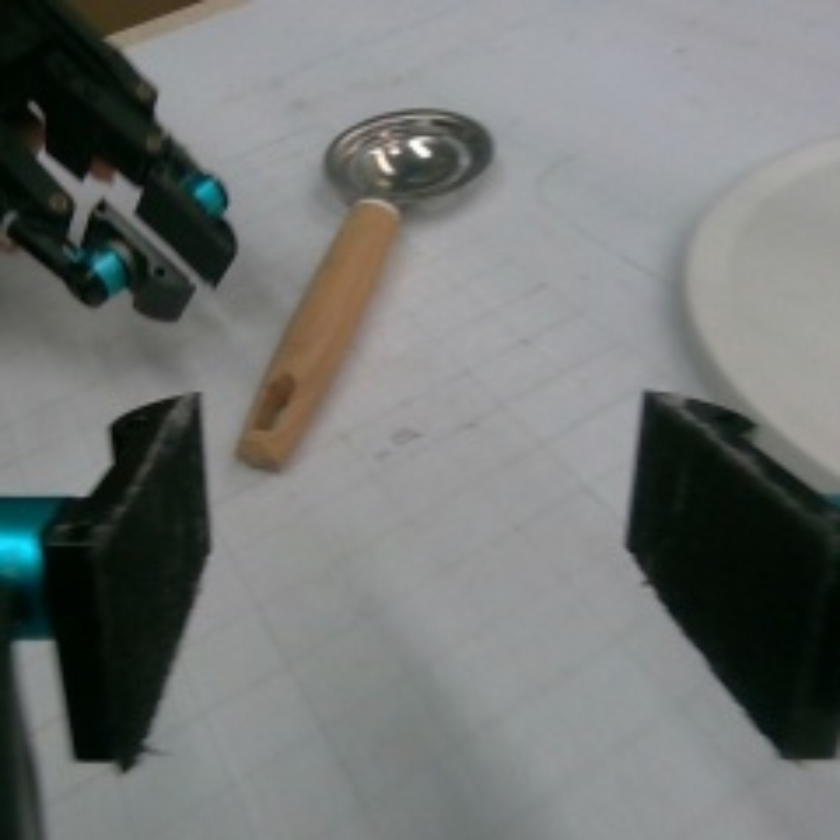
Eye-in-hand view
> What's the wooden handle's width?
Around 2.1 cm
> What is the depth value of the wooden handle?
Around 26.1 cm
